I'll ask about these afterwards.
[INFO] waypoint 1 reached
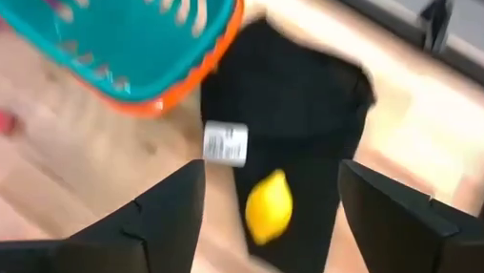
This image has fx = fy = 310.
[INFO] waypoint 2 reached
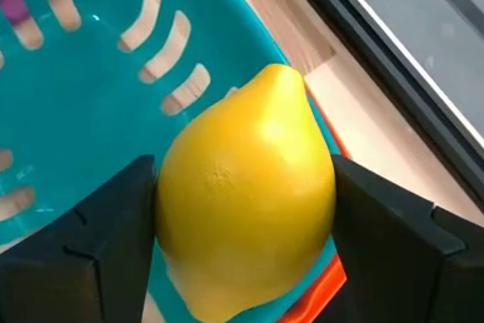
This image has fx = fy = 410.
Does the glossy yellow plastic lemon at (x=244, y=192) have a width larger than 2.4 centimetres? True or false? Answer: true
